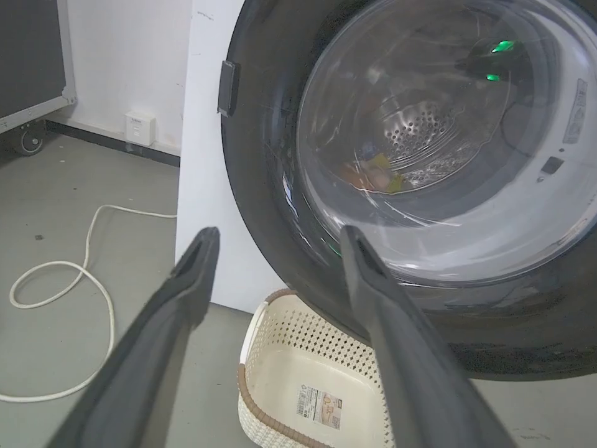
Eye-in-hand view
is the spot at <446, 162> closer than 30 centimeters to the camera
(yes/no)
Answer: No.
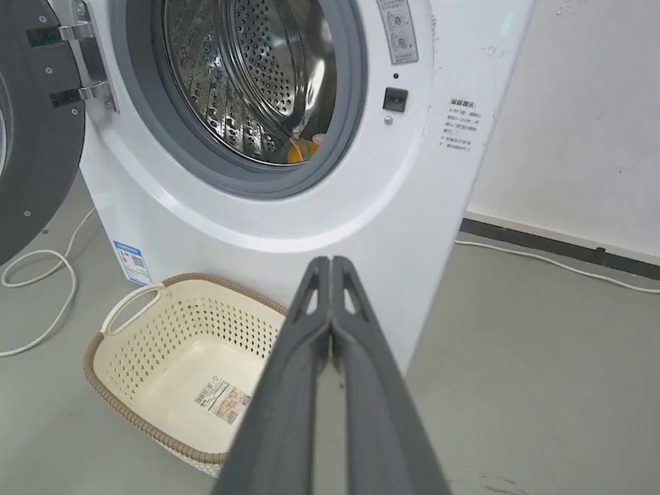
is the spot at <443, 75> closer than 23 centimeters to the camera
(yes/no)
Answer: No.
